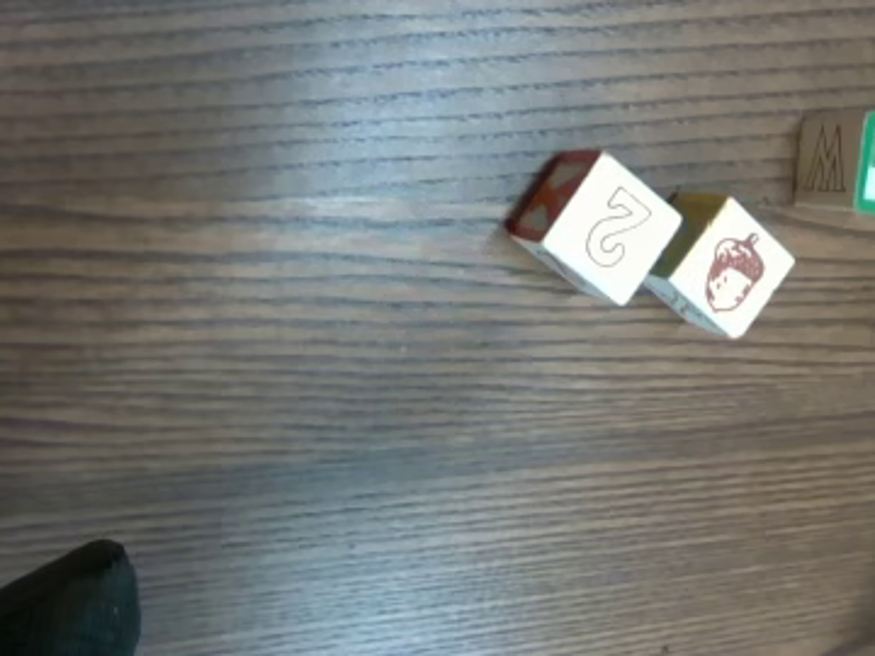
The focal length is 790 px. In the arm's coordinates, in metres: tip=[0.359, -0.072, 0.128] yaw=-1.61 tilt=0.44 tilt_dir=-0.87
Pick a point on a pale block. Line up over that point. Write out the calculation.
Pale block: pixel (723, 268)
Going straight down, the gripper lands at: (370, 351)
Offset right in the picture ≈ 0.093 m
Offset up in the picture ≈ 0.025 m
Picture right, in the arm's axes = (cos(yaw), sin(yaw)) = (cos(-1.61), sin(-1.61)) = (-0.039, -0.999)
Picture up, in the arm's axes = (-sin(yaw), cos(yaw)) = (0.999, -0.039)
Move = offset right * picture right + offset up * picture up = 0.093 * (-0.039, -0.999) + 0.025 * (0.999, -0.039) = (0.021, -0.094) m
Goal = tip + move = (0.359, -0.072) + (0.021, -0.094) = (0.380, -0.166) m
Length of the move = sqrt(0.021^2 + (-0.094)^2) = 0.096 m
Already lined up (within 0.02 m)? 0.096 >= 0.02, so no
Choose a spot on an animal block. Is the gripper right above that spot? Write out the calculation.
Animal block: pixel (594, 222)
Going straight down, the gripper lands at: (370, 351)
Offset right in the picture ≈ 0.054 m
Offset up in the picture ≈ 0.038 m
Picture right, in the arm's axes = (cos(yaw), sin(yaw)) = (cos(-1.61), sin(-1.61)) = (-0.039, -0.999)
Picture up, in the arm's axes = (-sin(yaw), cos(yaw)) = (0.999, -0.039)
Move = offset right * picture right + offset up * picture up = 0.054 * (-0.039, -0.999) + 0.038 * (0.999, -0.039) = (0.036, -0.055) m
Goal = tip + move = (0.359, -0.072) + (0.036, -0.055) = (0.395, -0.127) m
Length of the move = sqrt(0.036^2 + (-0.055)^2) = 0.066 m
Lined up (within 0.02 m)? 0.066 >= 0.02, so no
